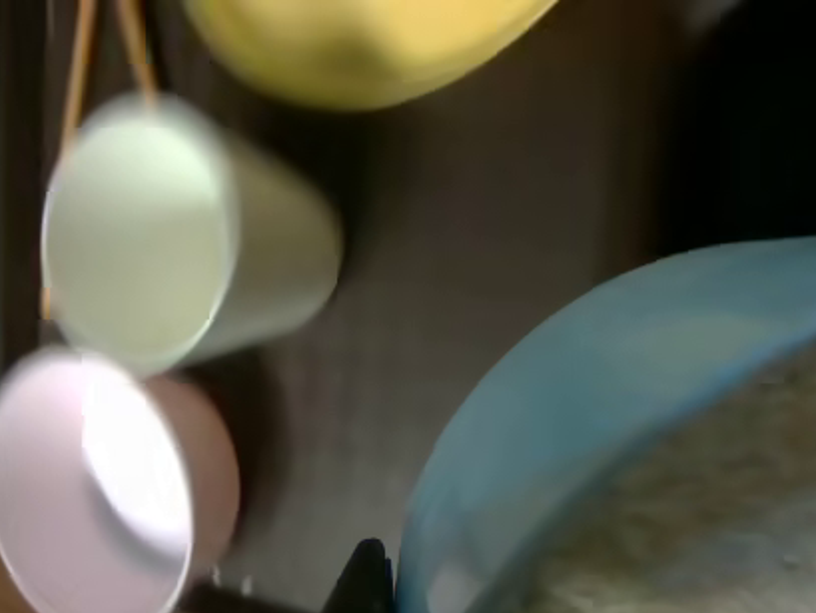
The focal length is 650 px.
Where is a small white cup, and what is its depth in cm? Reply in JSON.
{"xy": [190, 232], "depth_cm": 24.6}
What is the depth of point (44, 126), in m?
0.317
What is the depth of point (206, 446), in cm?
26.1
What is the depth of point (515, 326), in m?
0.230
